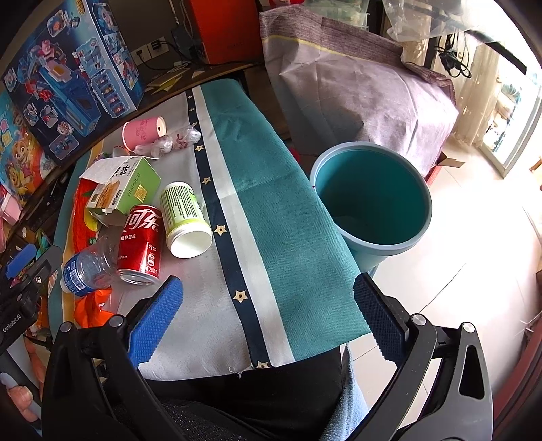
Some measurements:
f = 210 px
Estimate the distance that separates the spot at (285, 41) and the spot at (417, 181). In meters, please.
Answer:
Approximately 0.490 meters.
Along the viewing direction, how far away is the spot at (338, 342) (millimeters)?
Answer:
Estimated at 191 millimeters.
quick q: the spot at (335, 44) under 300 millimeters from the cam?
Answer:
no
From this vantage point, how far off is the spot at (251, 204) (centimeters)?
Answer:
27.3 centimeters from the camera.
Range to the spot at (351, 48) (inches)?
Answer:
The depth is 18.2 inches.
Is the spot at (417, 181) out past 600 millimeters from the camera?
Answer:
no
